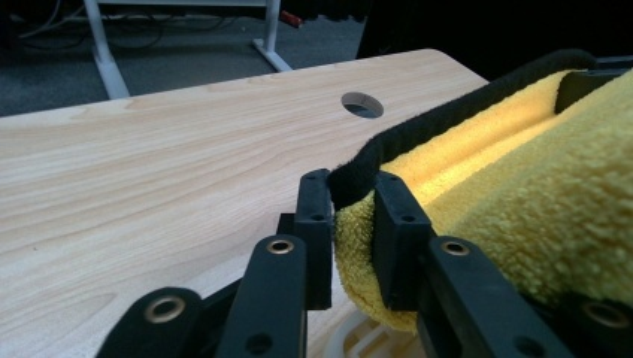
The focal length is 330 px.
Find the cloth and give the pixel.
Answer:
(524, 188)

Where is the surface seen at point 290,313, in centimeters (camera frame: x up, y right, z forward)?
(-2.2, -0.4, 5.2)

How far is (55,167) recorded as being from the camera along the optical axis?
0.725 ft

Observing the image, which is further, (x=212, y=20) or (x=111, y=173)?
(x=212, y=20)

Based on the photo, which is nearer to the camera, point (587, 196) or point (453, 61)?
point (587, 196)

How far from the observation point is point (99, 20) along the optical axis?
1.179 m

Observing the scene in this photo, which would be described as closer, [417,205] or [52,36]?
[417,205]

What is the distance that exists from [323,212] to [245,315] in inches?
1.31

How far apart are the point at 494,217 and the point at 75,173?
0.253 meters

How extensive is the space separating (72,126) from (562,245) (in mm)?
307

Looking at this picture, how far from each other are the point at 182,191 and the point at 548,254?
21.8 cm

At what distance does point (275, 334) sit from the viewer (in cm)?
4.8

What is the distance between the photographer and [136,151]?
0.246 meters

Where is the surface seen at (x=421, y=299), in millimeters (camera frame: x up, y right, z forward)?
(-28, 24, 74)

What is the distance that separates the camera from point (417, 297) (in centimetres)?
7.7

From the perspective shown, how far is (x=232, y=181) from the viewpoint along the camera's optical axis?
24.7 centimetres

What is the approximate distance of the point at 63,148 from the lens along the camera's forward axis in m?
0.233

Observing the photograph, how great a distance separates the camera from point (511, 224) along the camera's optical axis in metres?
0.078
